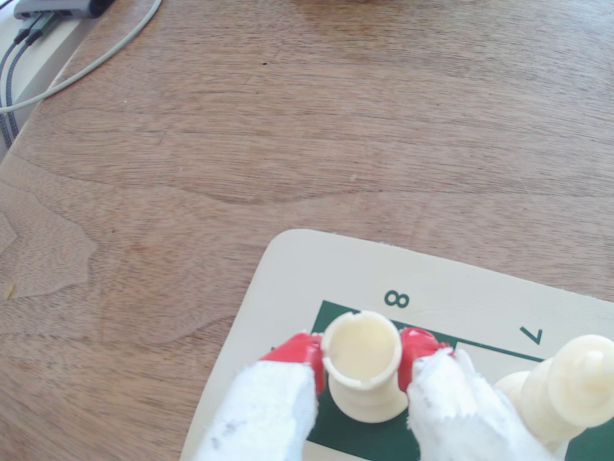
If I'm looking through this camera, how far away is pixel (x=484, y=126), in cm? Format: JSON
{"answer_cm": 16.2}
If I'm looking through this camera, how far away is pixel (x=152, y=312), in cm? Format: JSON
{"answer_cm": 14.9}
If I'm looking through this camera, how far away is pixel (x=197, y=68), in cm? Format: JSON
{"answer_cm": 19.7}
If I'm looking through this camera, how far away is pixel (x=2, y=149), in cm? Format: JSON
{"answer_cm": 22.8}
If I'm looking through this camera, how far away is pixel (x=236, y=213), in cm? Format: JSON
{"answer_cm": 16.0}
If I'm looking through this camera, how far away is pixel (x=378, y=390), in cm? Format: JSON
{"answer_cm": 11.1}
